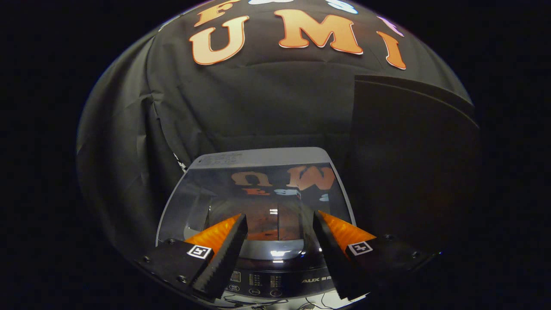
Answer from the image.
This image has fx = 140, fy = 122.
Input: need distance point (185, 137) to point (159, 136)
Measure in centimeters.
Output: Somewhere around 17.3 cm.
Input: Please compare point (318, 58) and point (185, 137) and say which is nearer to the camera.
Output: Point (318, 58) is closer.
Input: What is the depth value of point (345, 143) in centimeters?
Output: The camera is 66.6 cm from point (345, 143).
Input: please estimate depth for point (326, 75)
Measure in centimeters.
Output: That's 46.8 cm.
